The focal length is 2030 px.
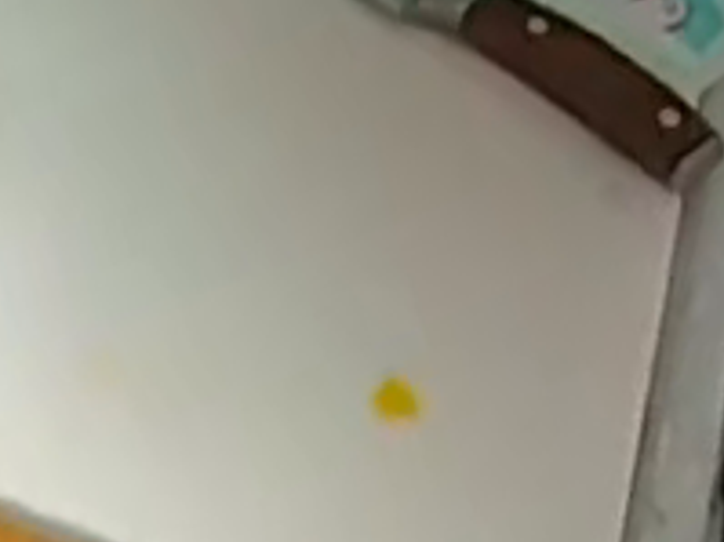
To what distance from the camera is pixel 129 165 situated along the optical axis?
0.633 m

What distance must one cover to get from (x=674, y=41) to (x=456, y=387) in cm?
13.2

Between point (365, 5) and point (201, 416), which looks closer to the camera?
point (201, 416)

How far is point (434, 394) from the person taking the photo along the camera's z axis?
60.2cm

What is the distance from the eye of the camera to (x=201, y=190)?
631mm

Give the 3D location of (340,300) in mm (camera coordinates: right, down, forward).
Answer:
(-7, 9, 615)

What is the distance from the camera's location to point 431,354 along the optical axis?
60.5 centimetres

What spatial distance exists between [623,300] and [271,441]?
0.115 meters

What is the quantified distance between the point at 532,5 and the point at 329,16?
0.066 m

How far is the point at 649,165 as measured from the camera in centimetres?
62.9

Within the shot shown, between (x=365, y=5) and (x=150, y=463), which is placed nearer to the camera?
(x=150, y=463)

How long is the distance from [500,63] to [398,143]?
0.043m

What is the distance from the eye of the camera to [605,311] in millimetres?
614

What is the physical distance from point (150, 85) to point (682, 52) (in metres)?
0.168

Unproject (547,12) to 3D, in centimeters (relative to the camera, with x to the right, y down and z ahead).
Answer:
(6.0, -8.3, 65.2)

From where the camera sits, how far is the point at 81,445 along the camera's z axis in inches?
23.38

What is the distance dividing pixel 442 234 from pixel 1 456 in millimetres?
148

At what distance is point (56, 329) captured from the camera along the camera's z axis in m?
0.609

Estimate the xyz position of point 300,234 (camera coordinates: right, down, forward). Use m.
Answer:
(-0.019, -0.011, 0.625)

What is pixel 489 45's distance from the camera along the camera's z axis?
0.648 meters
